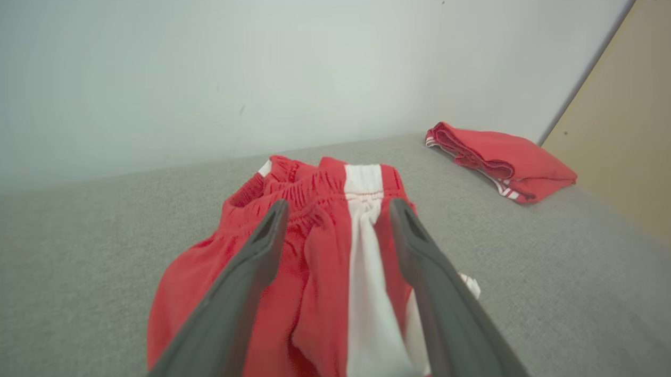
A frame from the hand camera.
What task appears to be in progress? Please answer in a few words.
Folding clothes
is point (127, 247) nearer to camera compared to point (620, 246)
Return a boolean.
True
Tell me if point (103, 44) is farther away than point (341, 88). Return a boolean.
False
I need the actual distance from the gathered elastic waistband seen at (309, 190) to point (341, 88), not the on-screen one.
41.5 cm.
Which one is more distant from the lens: the gathered elastic waistband seen at (309, 190) or point (292, 77)?
Point (292, 77).
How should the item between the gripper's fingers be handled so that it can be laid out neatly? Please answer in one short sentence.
Grasp it gently by its edge and spread it flat to remove the wrinkles.
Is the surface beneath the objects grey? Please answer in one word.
Yes
